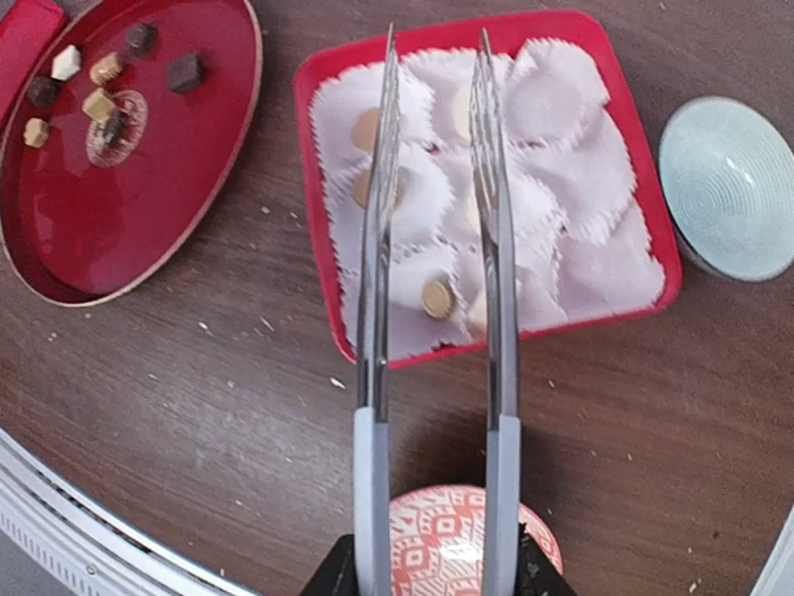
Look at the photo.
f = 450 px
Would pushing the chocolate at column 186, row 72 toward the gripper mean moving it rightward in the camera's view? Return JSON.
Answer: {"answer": "yes"}
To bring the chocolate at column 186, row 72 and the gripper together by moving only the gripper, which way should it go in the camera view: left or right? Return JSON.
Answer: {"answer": "left"}
